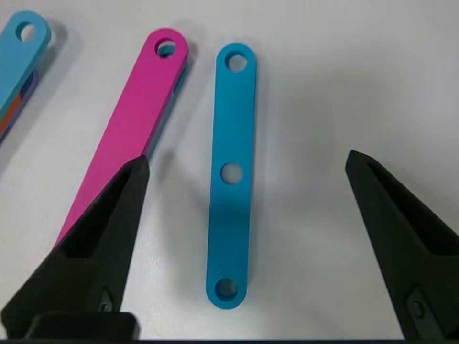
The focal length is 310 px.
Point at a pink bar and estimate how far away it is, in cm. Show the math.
Position in the image: (156, 70)
Edge pixels: (104, 132), (146, 151)
Apparent size = sqrt((146 - 104)^2 + (151 - 132)^2) = 46 px
True size: about 2.0 cm
Depth = focal length * true size / apparent size = 310 * 2.0 / 46 = 13.5 cm
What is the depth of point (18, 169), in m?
0.15
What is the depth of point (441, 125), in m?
0.14
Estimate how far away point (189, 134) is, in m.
0.15
